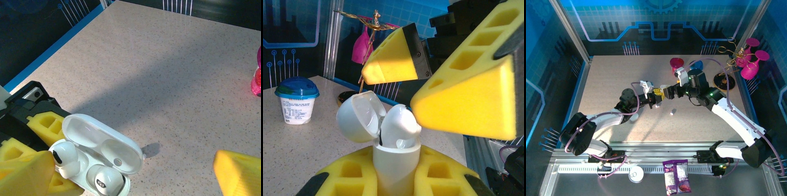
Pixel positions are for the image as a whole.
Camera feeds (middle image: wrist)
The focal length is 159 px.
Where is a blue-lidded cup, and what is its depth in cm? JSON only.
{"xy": [296, 100], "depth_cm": 39.2}
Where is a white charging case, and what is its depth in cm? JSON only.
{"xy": [395, 161], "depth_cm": 6.0}
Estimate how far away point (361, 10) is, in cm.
66.6
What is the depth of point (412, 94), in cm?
71.4
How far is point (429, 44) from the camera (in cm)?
17.1
